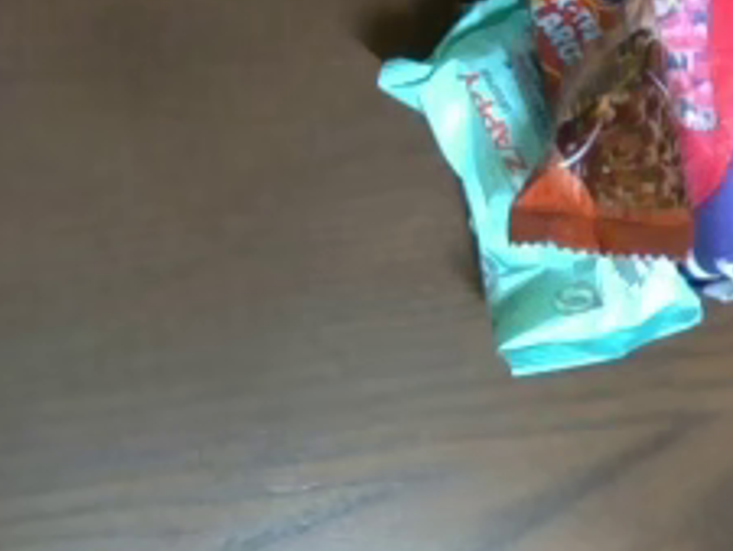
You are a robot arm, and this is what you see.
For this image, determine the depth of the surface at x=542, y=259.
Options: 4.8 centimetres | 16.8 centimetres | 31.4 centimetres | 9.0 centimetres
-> 31.4 centimetres
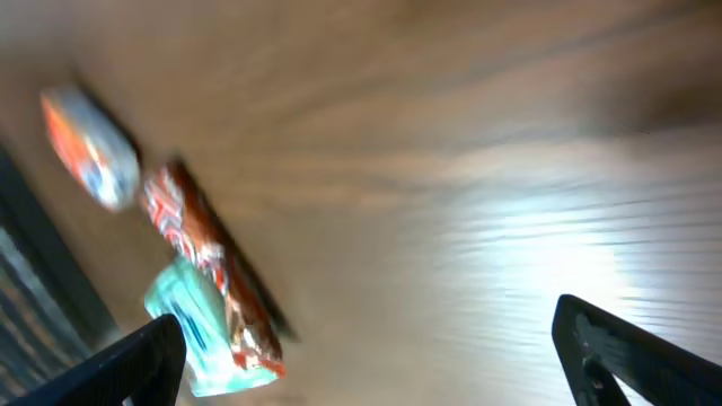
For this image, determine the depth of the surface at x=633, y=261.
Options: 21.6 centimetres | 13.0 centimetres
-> 13.0 centimetres
